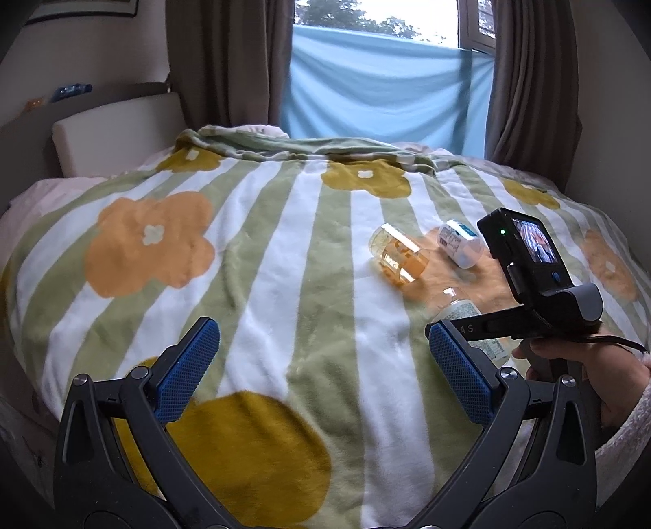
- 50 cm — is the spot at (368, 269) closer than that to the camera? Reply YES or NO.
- YES
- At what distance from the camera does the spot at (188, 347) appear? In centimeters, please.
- 8 cm
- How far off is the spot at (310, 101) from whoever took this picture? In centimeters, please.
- 106 cm
